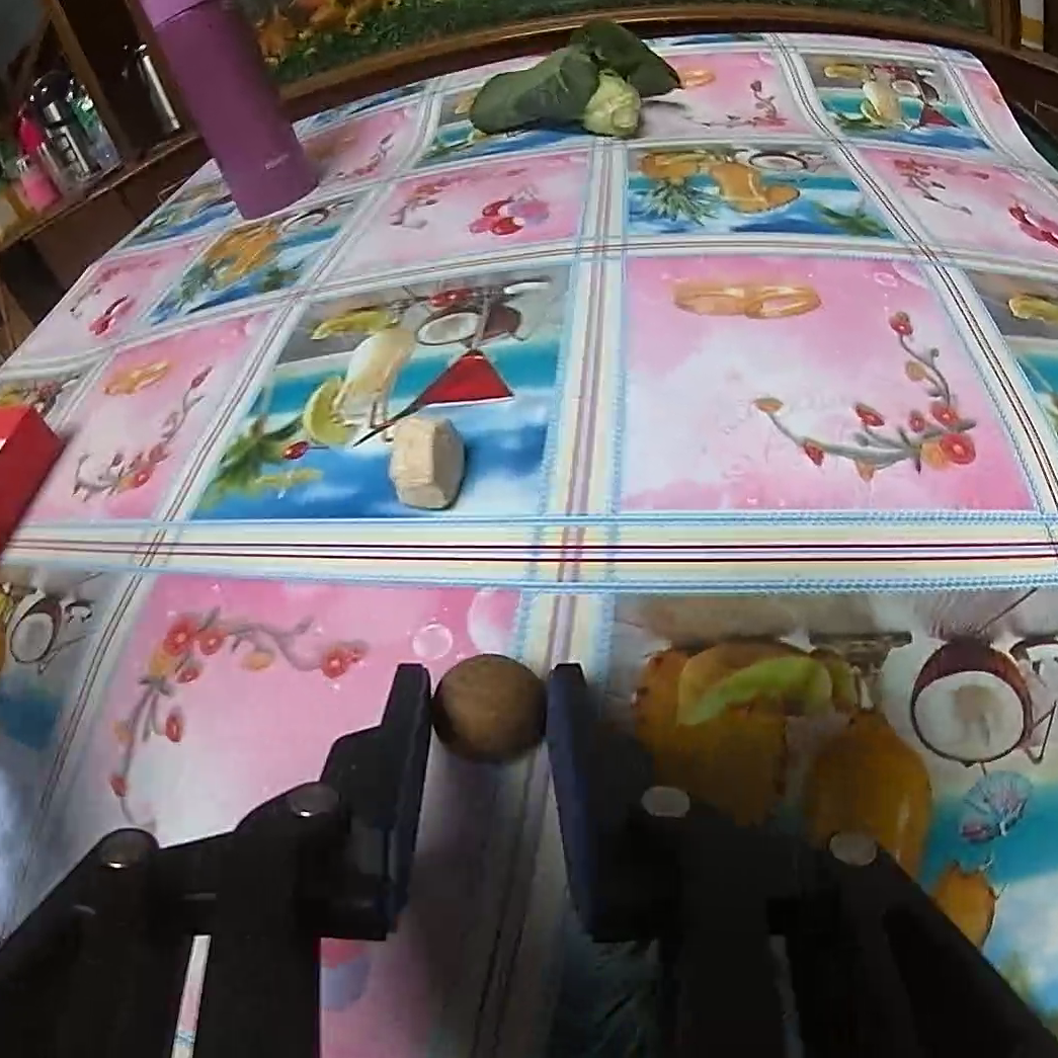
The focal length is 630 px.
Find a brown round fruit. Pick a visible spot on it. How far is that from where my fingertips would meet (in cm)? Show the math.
Where the fingertips would meet: pixel (488, 701), depth ≈ 12.9 cm
Brown round fruit: pixel (488, 700), depth ≈ 11.3 cm
Forward = object depth − fingertip depth = 11.3 − 12.9 = -1.6 cm
Right of the fingertips ≈ 0.0 cm
Down from the fingertips ≈ -0.5 cm
Total distance = √(forward² + right² + down²) = √((-1.6)² + 0.0² + (-0.5)²) = 1.7 cm
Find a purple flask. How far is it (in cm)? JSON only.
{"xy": [268, 142], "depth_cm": 34.5}
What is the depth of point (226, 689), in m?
0.15
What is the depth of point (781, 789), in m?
0.10
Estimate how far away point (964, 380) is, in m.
0.15
